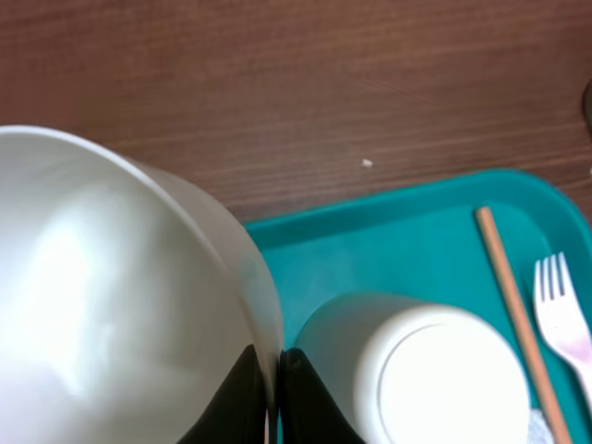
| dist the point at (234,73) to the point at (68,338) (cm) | 17.4 |
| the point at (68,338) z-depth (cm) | 13.0 |
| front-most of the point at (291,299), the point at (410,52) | point at (291,299) |
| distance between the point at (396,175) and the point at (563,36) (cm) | 16.0 |
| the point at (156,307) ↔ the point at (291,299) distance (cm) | 9.4 |
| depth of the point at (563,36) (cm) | 27.5 |
